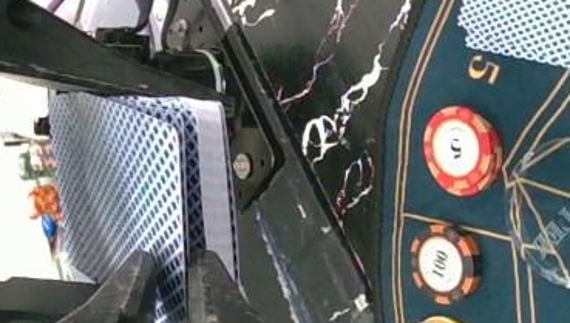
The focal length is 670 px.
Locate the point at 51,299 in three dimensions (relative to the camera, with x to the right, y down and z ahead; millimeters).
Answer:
(-70, 41, 192)

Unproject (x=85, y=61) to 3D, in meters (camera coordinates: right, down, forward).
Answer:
(-0.054, -0.027, 0.176)

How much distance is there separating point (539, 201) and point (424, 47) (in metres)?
0.102

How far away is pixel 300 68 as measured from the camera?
46.2cm

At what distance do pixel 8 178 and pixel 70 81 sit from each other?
2.772 feet

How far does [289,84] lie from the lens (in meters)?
0.471

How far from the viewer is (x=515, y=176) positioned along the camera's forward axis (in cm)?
32.0

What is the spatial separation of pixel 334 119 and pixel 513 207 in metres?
0.142

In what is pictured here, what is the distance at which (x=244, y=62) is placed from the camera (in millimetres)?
518

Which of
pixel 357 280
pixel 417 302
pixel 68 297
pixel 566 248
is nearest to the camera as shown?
pixel 68 297

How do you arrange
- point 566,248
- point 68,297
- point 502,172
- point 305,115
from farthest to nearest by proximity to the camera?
point 305,115
point 502,172
point 566,248
point 68,297

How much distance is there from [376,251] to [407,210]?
0.125ft

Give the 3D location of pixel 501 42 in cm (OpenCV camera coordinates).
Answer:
(9.9, -5.5, 32.7)

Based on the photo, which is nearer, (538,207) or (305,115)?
(538,207)

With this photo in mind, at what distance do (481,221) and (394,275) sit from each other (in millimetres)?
67

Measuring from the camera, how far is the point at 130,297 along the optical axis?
11.0cm

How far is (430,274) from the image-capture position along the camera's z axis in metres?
0.353

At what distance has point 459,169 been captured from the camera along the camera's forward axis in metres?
0.337

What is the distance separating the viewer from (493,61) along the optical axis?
330 millimetres

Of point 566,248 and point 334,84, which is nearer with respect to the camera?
point 566,248

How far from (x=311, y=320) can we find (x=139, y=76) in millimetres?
310

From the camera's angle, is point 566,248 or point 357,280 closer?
point 566,248

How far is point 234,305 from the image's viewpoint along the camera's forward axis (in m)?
0.107
